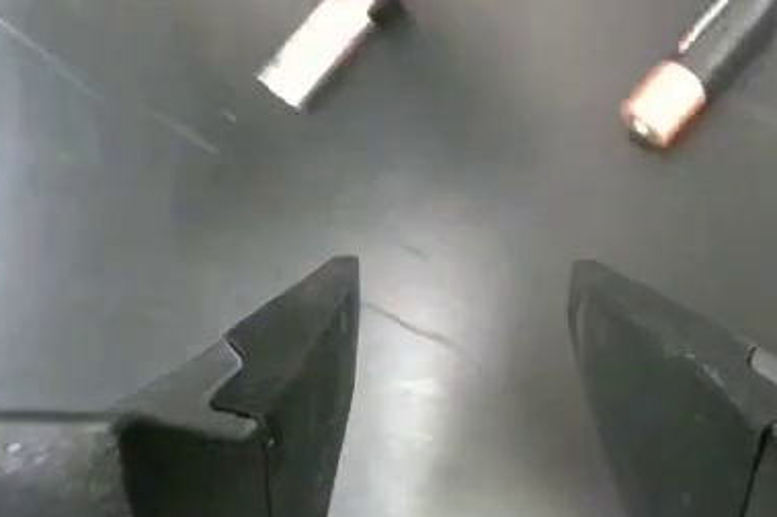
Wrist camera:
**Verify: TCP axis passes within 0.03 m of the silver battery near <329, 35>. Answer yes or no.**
no

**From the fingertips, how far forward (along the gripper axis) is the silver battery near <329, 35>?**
The silver battery near <329, 35>: 113 mm.

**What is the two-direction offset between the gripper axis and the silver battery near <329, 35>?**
You'd move 34 mm left and 26 mm up.

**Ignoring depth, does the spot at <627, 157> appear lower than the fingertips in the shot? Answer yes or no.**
No.

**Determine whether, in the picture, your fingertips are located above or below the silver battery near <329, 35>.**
The fingertips appear below the silver battery near <329, 35> in the picture.

